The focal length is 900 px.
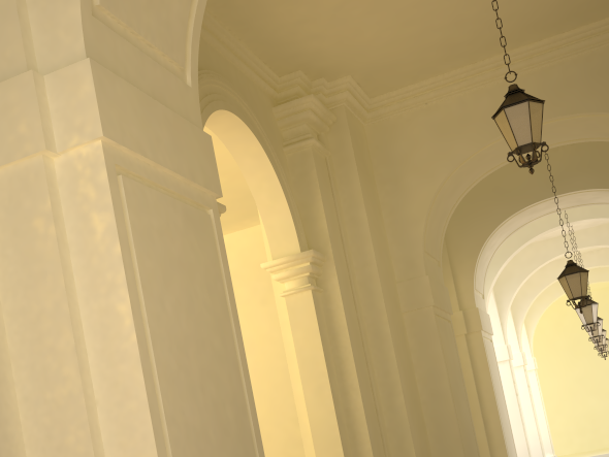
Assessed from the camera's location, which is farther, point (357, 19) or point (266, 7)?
point (357, 19)

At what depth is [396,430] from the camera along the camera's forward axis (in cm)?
1146

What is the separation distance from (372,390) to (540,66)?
488 centimetres

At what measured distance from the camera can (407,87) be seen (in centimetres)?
1312

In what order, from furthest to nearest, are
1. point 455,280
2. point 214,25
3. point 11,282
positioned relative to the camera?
1. point 455,280
2. point 214,25
3. point 11,282

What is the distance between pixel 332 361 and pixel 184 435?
651 centimetres

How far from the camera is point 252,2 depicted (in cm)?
1006

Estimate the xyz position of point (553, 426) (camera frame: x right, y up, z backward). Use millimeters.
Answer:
(10287, -8118, -36998)

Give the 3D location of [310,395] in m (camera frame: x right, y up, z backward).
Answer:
(0.07, -2.00, -10.77)

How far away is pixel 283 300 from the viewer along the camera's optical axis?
11477mm

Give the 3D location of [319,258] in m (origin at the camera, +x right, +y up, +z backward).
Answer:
(0.18, -0.37, -11.16)

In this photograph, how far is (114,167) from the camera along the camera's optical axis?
480 cm

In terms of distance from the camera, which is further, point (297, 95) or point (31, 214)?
point (297, 95)

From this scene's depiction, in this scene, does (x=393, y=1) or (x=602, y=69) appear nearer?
(x=393, y=1)

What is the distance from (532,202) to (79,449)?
13696mm

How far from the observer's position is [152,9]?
224 inches

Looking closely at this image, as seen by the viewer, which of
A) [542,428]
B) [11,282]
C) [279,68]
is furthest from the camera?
[542,428]

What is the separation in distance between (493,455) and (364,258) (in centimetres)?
626

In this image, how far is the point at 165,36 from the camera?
5846 mm

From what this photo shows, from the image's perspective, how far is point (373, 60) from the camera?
1207 centimetres

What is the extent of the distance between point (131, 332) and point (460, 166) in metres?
9.18

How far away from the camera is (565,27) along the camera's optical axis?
12.4m

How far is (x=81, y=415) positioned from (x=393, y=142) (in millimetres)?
9390
